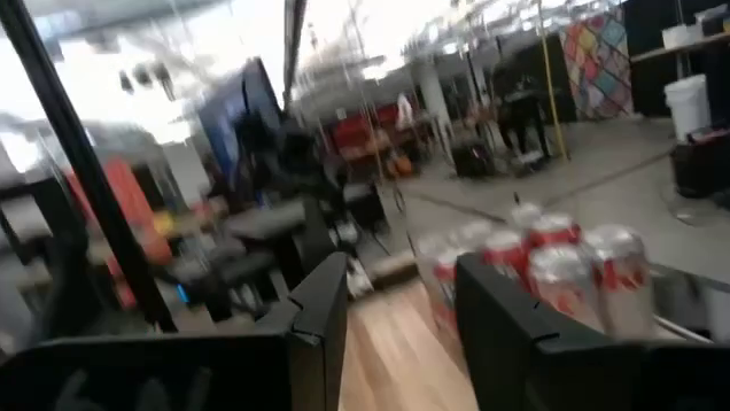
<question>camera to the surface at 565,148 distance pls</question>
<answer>5.15 metres</answer>
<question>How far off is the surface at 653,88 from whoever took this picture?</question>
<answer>4.86 metres</answer>
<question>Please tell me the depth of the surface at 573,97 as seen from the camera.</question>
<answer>5.87 metres</answer>
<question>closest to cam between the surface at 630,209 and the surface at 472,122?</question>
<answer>the surface at 630,209</answer>
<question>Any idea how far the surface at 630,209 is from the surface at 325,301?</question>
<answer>3.41 metres</answer>
